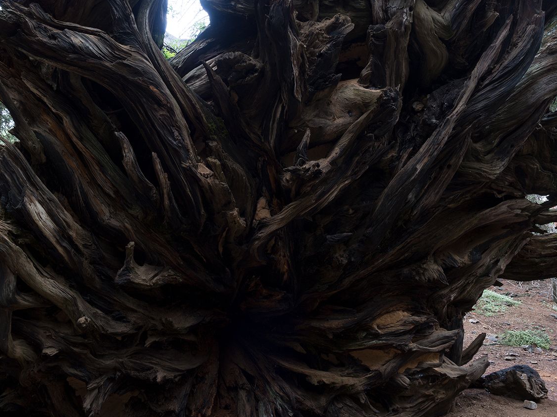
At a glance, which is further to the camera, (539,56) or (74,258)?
(539,56)

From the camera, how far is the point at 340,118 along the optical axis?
165 inches

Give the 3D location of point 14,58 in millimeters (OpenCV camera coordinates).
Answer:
(-2129, -1208, 3603)

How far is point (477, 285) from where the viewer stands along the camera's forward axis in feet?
18.0

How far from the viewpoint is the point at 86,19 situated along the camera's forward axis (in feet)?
13.2

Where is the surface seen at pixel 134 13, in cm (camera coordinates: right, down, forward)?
(-131, -177, 414)

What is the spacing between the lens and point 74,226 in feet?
12.0

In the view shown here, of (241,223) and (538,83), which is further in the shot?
(538,83)

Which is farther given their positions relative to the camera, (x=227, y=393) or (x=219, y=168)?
(x=227, y=393)

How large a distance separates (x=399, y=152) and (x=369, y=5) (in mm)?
1451

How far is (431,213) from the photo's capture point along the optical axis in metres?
4.68

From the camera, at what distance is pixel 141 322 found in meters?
3.91

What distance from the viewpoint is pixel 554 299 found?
53.0 ft

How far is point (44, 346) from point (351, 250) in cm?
273

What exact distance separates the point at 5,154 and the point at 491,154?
4403mm

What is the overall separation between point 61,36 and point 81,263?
1715 millimetres

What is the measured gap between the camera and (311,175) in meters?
3.71

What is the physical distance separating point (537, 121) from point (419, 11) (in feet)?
5.24

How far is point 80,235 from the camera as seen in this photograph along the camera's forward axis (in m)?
3.69

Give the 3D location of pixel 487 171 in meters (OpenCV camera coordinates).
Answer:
(2.03, -0.36, 4.71)

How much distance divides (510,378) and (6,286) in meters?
5.58
